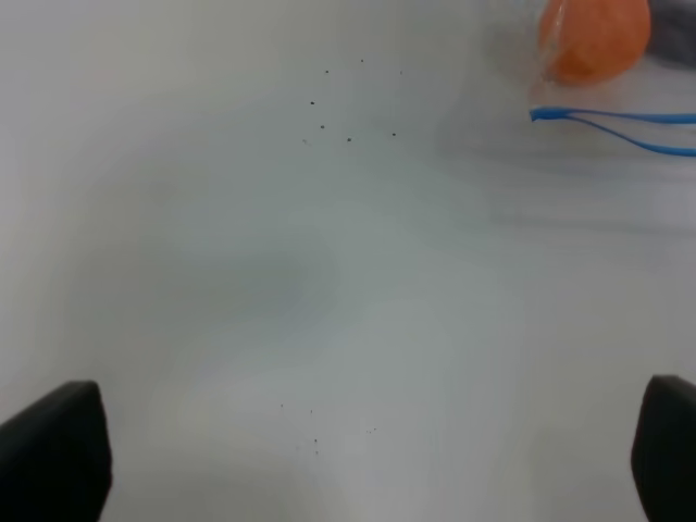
### How far is the spot at x=497, y=113 from where the picture was taken? A rough figure will do.
33 cm

### In this picture, how far from the camera is the spot at x=44, y=433? A rough figure will do.
10 cm

### What is the Euclidean distance between the spot at x=101, y=111 and the spot at x=493, y=306? A rough figure will do.
21 cm

### distance camera the spot at x=396, y=246
A rough figure will do.
29 cm

